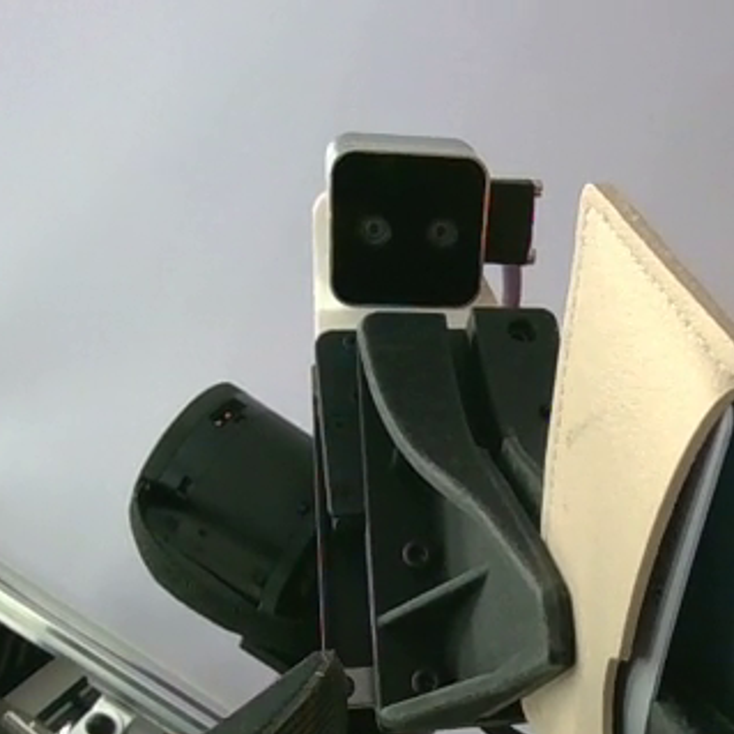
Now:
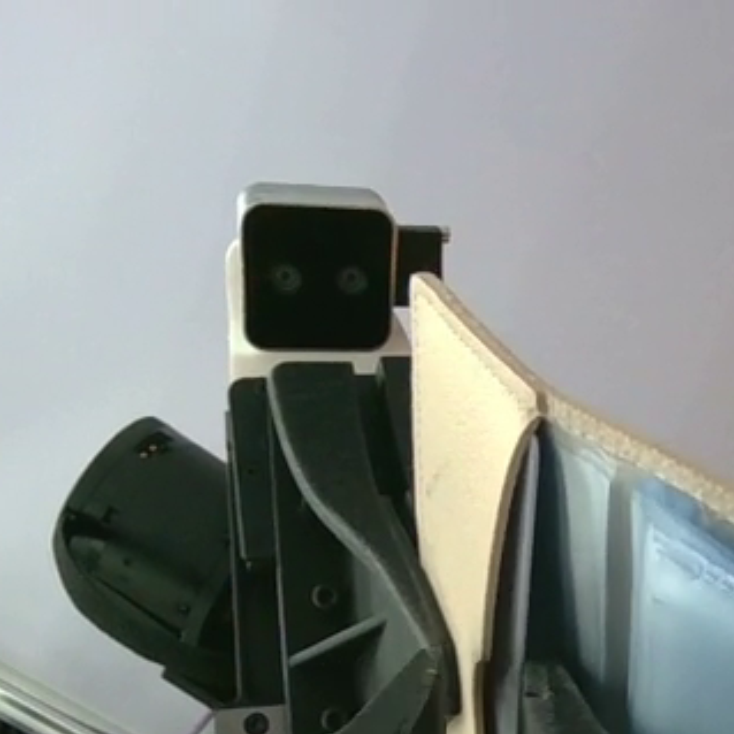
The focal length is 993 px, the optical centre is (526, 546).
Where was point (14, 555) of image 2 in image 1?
[69, 489]
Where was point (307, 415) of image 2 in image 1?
moved
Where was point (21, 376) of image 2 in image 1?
[94, 314]
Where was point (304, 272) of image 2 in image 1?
moved
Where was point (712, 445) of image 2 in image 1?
out of view
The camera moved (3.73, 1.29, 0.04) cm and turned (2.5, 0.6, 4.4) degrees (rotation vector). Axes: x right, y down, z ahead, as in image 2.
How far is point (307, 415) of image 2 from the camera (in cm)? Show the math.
Match in image 1: it moved, so can't triangulate
Estimated depth ≈ 24.0 cm
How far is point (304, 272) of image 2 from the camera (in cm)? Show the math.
Match in image 1: it moved, so can't triangulate
Estimated depth ≈ 27.6 cm
